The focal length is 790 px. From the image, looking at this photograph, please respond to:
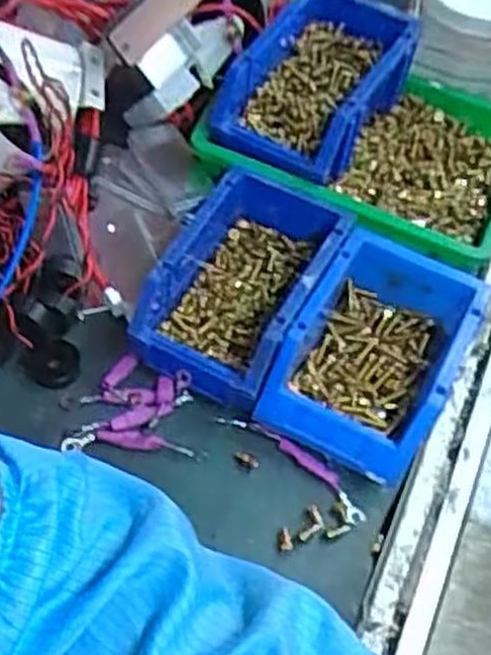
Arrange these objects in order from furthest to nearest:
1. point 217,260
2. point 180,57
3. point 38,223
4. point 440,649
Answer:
point 180,57 → point 217,260 → point 38,223 → point 440,649

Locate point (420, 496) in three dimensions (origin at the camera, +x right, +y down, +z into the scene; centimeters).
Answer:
(12.5, 12.1, 56.4)

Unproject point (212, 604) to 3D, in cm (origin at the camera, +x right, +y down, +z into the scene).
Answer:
(-1.5, 12.6, 34.9)

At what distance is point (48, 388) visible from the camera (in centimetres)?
55.0

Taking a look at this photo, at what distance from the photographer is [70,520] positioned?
33.5 cm

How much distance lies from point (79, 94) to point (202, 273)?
17.5 centimetres

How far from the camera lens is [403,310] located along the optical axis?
0.60 m

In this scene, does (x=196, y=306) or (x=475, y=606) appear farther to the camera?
(x=196, y=306)

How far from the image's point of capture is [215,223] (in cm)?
62.1

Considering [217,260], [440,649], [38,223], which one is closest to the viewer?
[440,649]

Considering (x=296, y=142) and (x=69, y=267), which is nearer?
(x=69, y=267)

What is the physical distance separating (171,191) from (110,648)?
1.294ft

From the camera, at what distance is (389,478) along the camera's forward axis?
1.710 ft

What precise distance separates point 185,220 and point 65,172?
115mm

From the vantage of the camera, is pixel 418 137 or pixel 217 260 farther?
pixel 418 137

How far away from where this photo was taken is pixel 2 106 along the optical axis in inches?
20.90

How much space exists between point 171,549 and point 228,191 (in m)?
0.34

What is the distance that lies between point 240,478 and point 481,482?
18.3 cm

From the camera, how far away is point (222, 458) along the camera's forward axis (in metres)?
0.54

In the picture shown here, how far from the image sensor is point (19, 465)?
0.33 meters

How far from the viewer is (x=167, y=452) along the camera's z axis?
52.8 cm

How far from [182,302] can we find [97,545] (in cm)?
26.5

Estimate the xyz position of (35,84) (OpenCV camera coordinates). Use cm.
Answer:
(-14.8, -17.0, 56.4)
